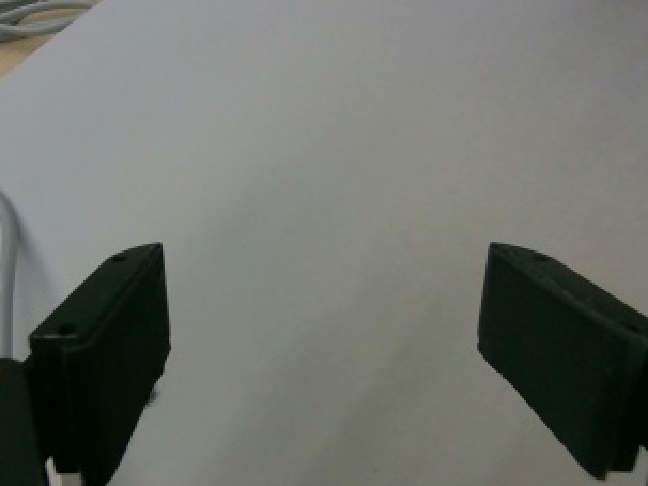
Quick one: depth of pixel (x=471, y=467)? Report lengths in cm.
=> Pixel (x=471, y=467) sits about 17cm away.
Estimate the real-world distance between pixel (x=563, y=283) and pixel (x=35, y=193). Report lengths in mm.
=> Looks like 282mm.
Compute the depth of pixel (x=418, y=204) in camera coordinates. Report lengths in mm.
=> It's about 224mm away.
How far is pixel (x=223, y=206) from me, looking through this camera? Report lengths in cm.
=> Maybe 24cm.
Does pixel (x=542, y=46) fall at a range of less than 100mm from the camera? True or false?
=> false
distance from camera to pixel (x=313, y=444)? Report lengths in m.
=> 0.18m.
